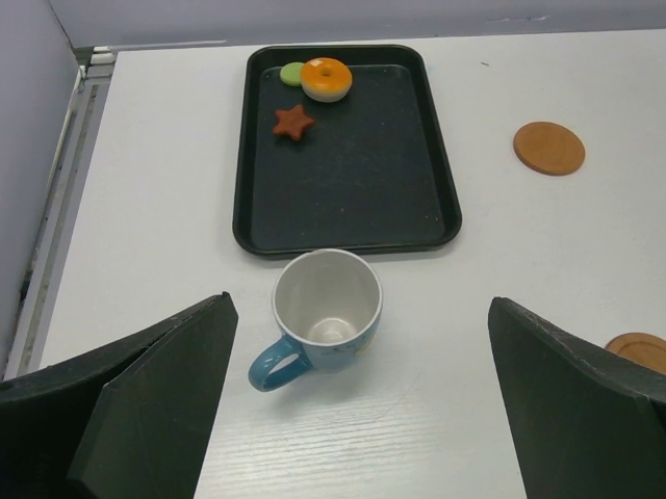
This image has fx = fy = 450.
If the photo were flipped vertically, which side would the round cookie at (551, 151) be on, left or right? right
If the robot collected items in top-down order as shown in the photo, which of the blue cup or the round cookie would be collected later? the blue cup
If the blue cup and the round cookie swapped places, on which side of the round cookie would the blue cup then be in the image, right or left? right
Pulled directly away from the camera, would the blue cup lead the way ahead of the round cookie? no
